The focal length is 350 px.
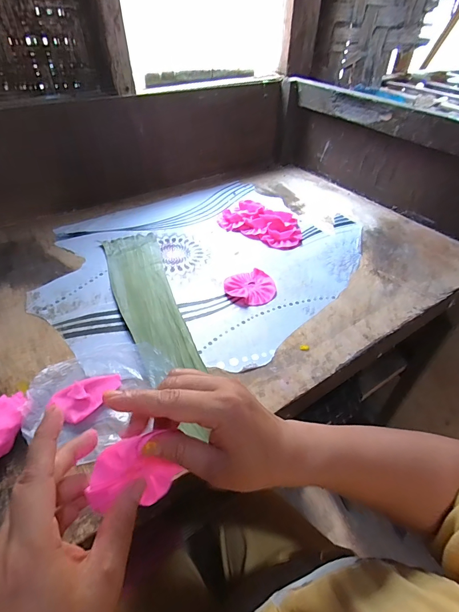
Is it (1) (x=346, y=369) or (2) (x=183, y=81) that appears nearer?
(1) (x=346, y=369)

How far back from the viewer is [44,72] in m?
0.666

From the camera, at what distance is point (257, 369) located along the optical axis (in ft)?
1.311

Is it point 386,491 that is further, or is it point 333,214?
point 333,214

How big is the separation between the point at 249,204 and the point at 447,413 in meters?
0.675

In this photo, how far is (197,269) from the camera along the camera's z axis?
1.767ft

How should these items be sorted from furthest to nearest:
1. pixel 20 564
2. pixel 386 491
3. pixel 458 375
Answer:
pixel 458 375 > pixel 386 491 > pixel 20 564

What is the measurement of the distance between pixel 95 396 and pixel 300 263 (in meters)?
0.359

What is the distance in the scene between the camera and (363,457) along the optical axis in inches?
10.96

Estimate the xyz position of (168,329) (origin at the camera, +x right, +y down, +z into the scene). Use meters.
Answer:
(-0.078, 0.029, 0.437)

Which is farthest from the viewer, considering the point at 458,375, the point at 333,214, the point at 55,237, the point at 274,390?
the point at 458,375

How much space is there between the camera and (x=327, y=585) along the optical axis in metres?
0.272

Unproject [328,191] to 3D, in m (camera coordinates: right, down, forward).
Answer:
(0.217, -0.251, 0.757)

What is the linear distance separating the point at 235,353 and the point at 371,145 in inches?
20.84

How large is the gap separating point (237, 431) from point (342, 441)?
0.110 meters

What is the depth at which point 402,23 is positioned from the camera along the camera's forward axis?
0.714 meters

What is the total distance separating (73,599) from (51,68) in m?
0.828

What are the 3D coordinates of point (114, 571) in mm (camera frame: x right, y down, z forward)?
(-63, 146, 190)

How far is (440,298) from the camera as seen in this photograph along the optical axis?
19.73 inches

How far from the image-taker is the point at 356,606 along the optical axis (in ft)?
0.797

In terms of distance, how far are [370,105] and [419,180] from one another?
16.4 cm

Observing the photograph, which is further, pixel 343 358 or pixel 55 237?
pixel 55 237

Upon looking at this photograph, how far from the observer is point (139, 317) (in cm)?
45.4
